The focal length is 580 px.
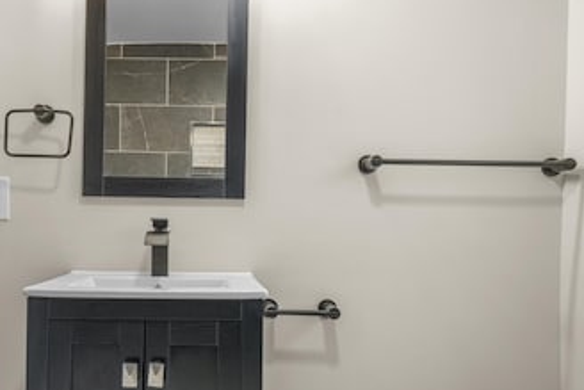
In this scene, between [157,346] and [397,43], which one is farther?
[397,43]

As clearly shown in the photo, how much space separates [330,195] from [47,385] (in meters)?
0.96

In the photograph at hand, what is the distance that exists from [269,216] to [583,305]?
3.00 ft

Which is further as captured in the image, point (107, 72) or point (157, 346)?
point (107, 72)

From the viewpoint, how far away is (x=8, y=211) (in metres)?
1.61

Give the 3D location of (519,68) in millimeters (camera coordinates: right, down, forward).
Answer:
(656, -369, 1876)

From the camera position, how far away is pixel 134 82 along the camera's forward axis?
1689mm

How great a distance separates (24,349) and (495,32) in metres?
1.69

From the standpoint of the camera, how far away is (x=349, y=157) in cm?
179

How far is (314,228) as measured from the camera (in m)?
1.76

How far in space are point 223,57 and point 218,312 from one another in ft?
2.64

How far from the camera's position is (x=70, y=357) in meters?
1.23

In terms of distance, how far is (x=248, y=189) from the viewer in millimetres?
1739

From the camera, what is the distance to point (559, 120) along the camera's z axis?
189 centimetres

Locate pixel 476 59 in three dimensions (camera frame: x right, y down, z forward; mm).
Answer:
(530, -396, 1856)

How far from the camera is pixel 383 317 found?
5.84ft

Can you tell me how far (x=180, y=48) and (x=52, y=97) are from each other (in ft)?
1.34

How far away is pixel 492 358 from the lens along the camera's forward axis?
182cm

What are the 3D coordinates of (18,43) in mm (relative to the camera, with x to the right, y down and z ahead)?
(-817, -453, 1649)

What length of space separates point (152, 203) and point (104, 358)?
0.56 meters
